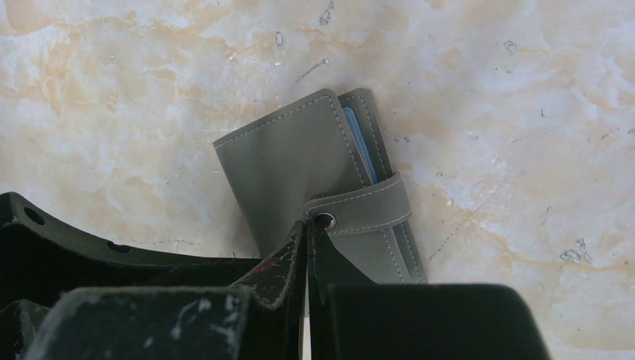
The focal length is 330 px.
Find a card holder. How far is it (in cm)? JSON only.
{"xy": [305, 161], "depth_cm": 15.3}
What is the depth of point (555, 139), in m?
0.134
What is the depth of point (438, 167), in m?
0.150
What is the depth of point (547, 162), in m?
0.137
